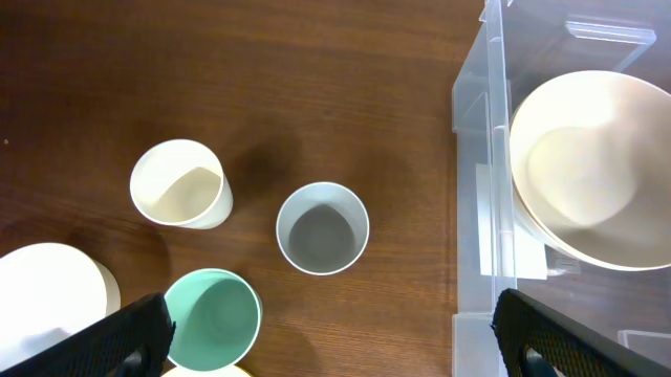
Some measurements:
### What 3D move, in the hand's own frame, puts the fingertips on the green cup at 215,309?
left by 12 centimetres; down by 18 centimetres; forward by 18 centimetres

